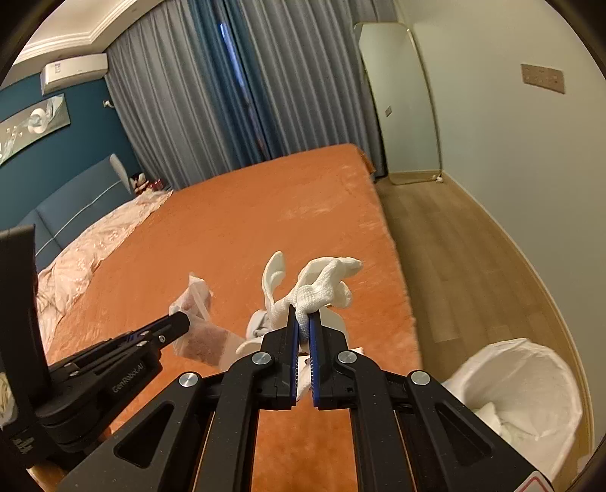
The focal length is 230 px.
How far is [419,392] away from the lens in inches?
2.40

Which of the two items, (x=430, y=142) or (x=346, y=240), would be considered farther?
(x=430, y=142)

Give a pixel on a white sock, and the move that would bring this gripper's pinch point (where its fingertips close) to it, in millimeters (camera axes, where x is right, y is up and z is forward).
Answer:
(322, 284), offset (10, 19, 4)

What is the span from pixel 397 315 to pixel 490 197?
126.7 centimetres

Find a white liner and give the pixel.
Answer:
(530, 382)

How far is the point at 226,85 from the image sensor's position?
1.515m

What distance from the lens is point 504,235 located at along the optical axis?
96.1 centimetres

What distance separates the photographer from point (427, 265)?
1.063m

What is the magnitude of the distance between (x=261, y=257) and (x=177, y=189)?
208.7 cm

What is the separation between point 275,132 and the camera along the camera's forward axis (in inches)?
70.18

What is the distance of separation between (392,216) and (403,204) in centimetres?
17.7

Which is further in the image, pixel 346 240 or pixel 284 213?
pixel 284 213

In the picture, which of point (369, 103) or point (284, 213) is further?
point (369, 103)

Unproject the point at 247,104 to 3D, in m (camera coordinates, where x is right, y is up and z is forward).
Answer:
(-0.463, 1.239, 1.621)

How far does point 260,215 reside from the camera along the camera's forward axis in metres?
0.817

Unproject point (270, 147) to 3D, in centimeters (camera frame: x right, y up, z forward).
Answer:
(-27.3, 90.7, 184.5)

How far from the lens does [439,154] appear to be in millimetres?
1678

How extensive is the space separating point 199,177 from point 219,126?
0.581 m

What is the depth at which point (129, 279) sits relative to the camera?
75.1 centimetres

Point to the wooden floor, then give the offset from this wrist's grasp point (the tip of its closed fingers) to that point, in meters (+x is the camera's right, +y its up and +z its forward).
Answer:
(455,246), offset (0.830, 0.078, 0.968)
